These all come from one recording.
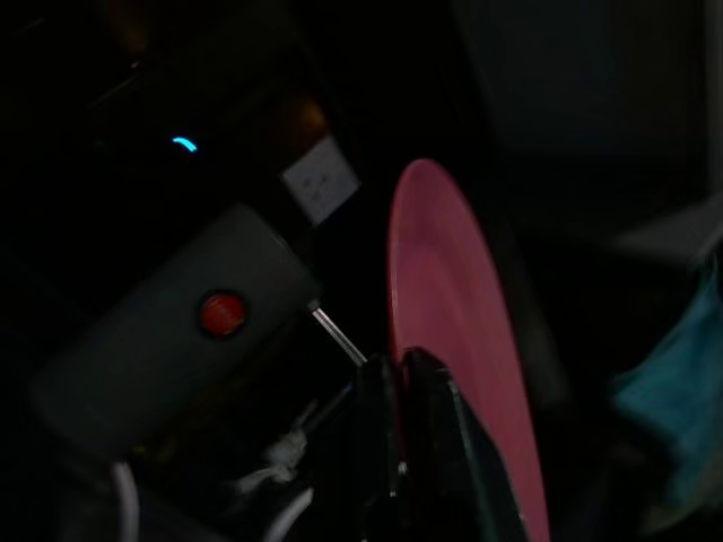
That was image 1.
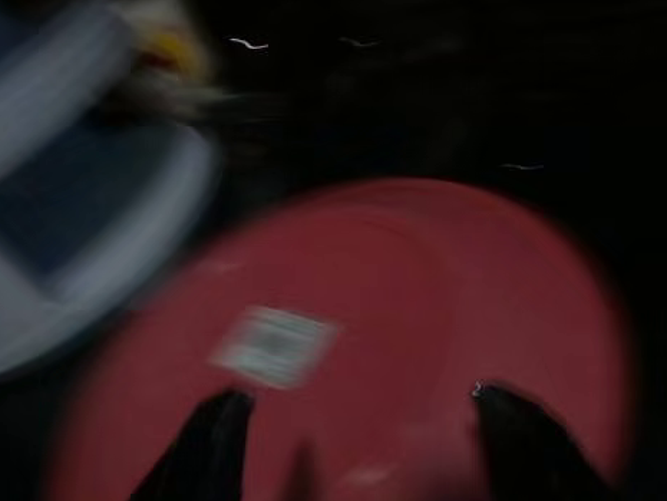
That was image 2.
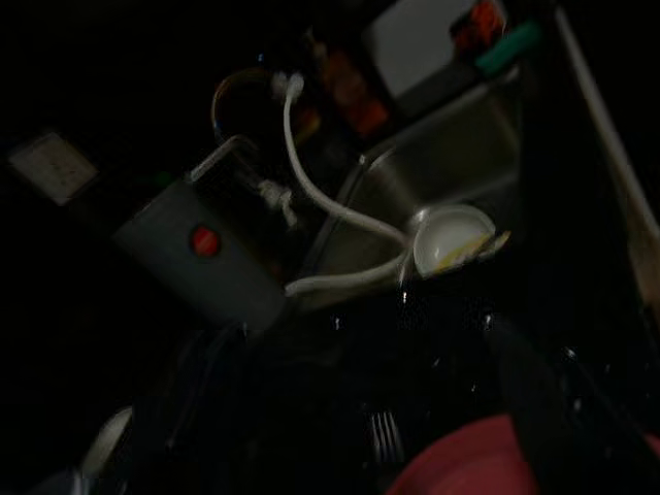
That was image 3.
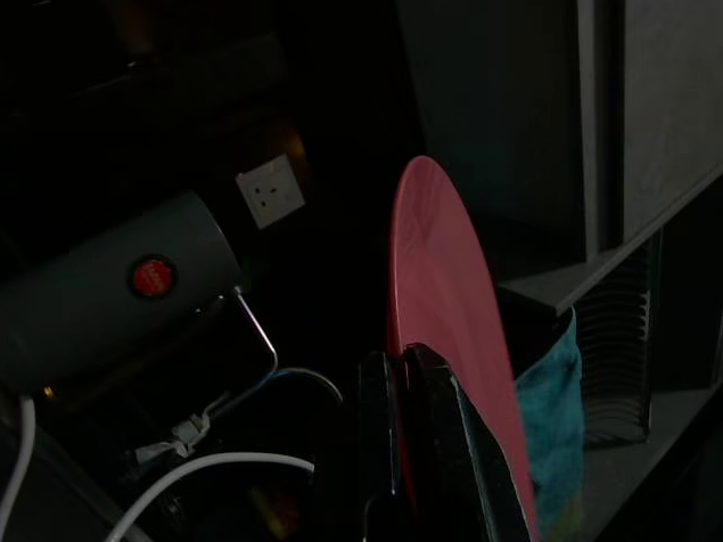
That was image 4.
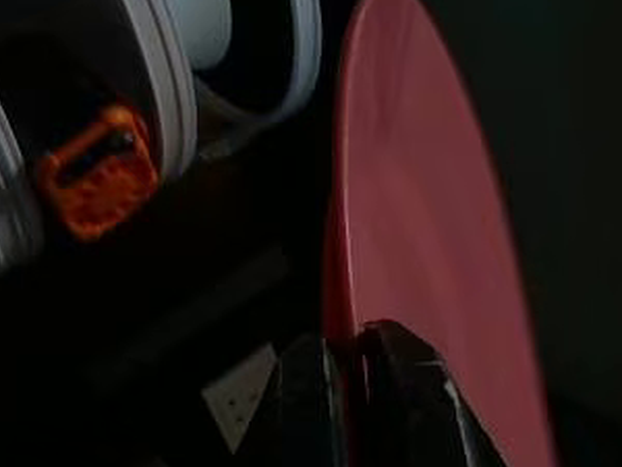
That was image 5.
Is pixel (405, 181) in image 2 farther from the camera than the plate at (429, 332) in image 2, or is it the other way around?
Pixel (405, 181) in image 2
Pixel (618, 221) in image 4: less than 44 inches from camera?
Yes
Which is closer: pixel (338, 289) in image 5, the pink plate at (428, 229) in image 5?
Pixel (338, 289) in image 5
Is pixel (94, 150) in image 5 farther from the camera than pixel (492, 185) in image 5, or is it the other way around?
Pixel (94, 150) in image 5
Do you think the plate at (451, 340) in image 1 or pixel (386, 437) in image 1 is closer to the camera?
Pixel (386, 437) in image 1
